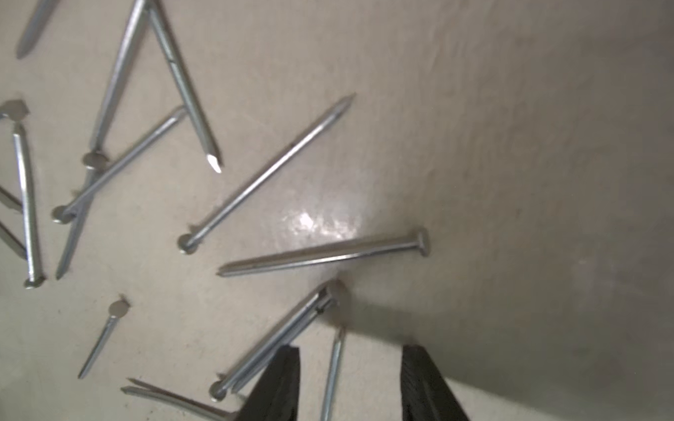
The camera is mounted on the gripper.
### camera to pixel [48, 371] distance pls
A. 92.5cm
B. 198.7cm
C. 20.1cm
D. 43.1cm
C

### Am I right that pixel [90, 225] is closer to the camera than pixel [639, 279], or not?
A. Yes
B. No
B

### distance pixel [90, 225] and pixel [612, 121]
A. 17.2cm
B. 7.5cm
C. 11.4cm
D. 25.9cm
A

